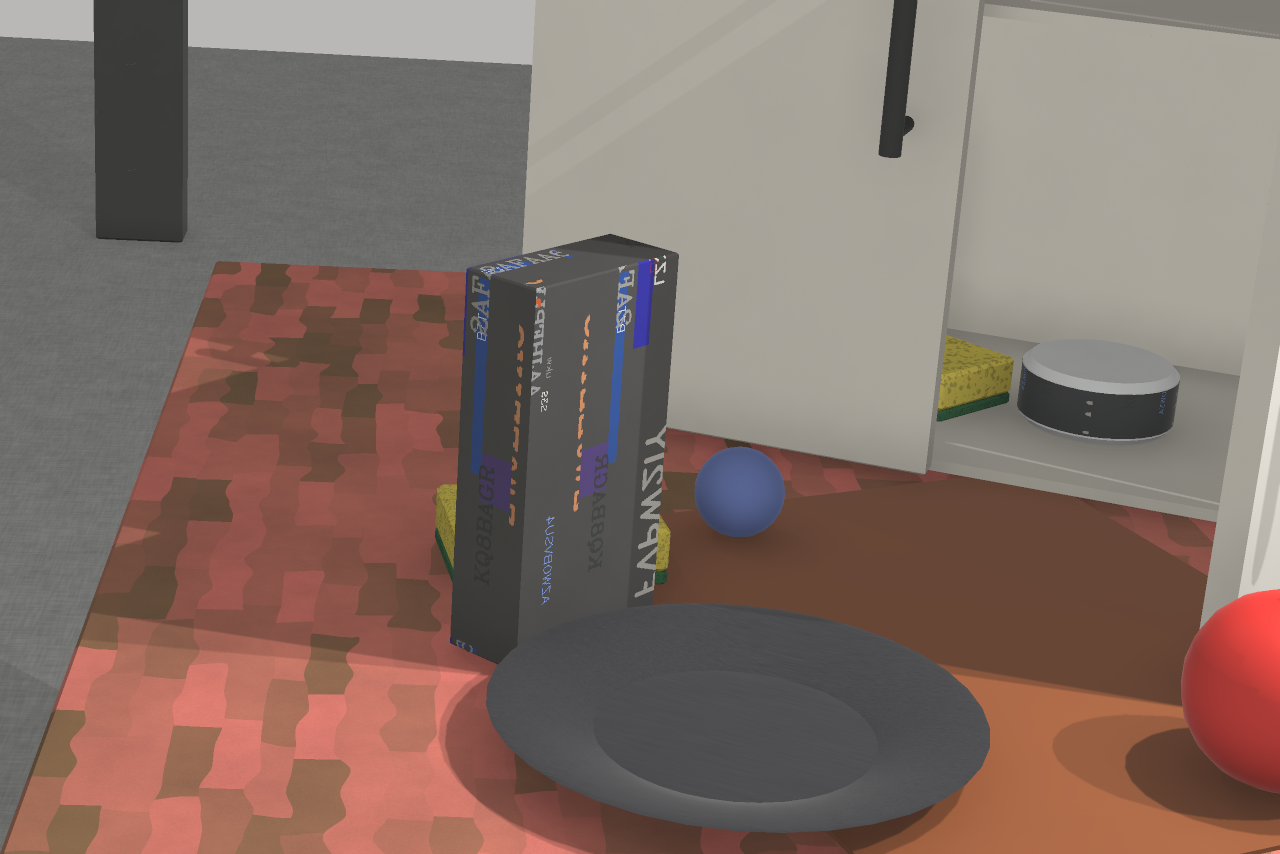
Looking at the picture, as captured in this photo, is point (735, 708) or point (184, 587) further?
point (184, 587)

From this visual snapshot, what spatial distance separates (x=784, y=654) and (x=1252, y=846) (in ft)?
0.68

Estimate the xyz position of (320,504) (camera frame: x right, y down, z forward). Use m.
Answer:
(-0.153, 0.037, 1.131)

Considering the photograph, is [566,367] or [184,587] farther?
[184,587]

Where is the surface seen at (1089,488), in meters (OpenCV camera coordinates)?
(0.228, 0.031, 1.201)

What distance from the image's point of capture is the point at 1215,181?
1.37m

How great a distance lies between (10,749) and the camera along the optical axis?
2.23 metres

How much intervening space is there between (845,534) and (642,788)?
0.991 ft

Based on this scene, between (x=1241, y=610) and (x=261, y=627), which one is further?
(x=261, y=627)

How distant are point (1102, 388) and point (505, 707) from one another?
1.551ft

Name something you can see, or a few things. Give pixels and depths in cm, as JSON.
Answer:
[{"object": "can", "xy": [1098, 391], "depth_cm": 125.1}, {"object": "plate", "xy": [738, 718], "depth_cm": 93.3}]

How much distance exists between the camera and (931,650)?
1015mm

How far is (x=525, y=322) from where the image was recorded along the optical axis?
3.017 ft

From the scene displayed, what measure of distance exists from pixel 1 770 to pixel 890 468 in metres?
1.25

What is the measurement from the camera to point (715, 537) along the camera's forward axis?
112.0 cm

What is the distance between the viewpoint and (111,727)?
0.90 metres

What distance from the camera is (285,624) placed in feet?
3.29

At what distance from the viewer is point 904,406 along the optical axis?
120.5cm
